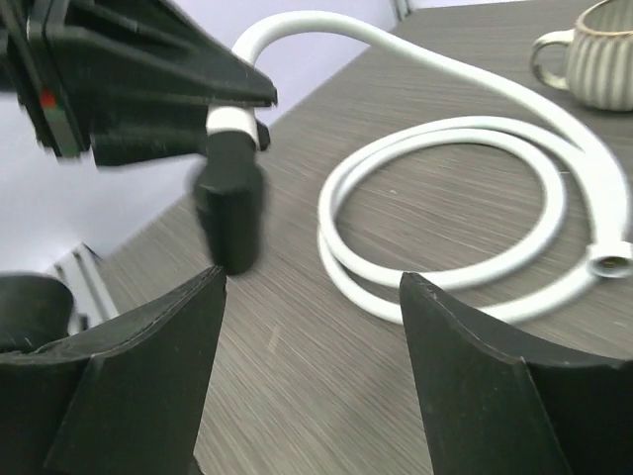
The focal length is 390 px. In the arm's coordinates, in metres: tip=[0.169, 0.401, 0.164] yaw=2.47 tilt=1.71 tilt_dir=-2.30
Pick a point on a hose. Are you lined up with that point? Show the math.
Hose: at (591, 163)
Going straight down, the gripper lands at: (310, 283)
Offset right in the picture ≈ 0.185 m
Offset up in the picture ≈ 0.166 m
Picture right, in the arm's axes = (cos(yaw), sin(yaw)) = (cos(2.47), sin(2.47)) = (-0.783, 0.622)
Picture up, in the arm's axes = (-sin(yaw), cos(yaw)) = (-0.622, -0.783)
Move = offset right × picture right + offset up × picture up = 0.185 × (-0.783, 0.622) + 0.166 × (-0.622, -0.783) = (-0.248, -0.015) m
Target = tip + move = (0.169, 0.401) + (-0.248, -0.015) = (-0.079, 0.386) m
Length of the move = √((-0.248)² + (-0.015)²) = 0.248 m
Lined up (within 0.02 m)? 0.248 ≥ 0.02, so no
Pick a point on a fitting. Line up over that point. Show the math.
Fitting: at (609, 259)
Going straight down, the gripper lands at: (310, 283)
Offset right in the picture ≈ 0.152 m
Offset up in the picture ≈ 0.075 m
Picture right, in the arm's axes = (cos(yaw), sin(yaw)) = (cos(2.47), sin(2.47)) = (-0.783, 0.622)
Picture up, in the arm's axes = (-sin(yaw), cos(yaw)) = (-0.622, -0.783)
Move = offset right × picture right + offset up × picture up = 0.152 × (-0.783, 0.622) + 0.075 × (-0.622, -0.783) = (-0.166, 0.036) m
Target = tip + move = (0.169, 0.401) + (-0.166, 0.036) = (0.003, 0.437) m
Length of the move = √((-0.166)² + 0.036²) = 0.170 m
Lined up to begin with (within 0.02 m)? 0.170 ≥ 0.02, so no
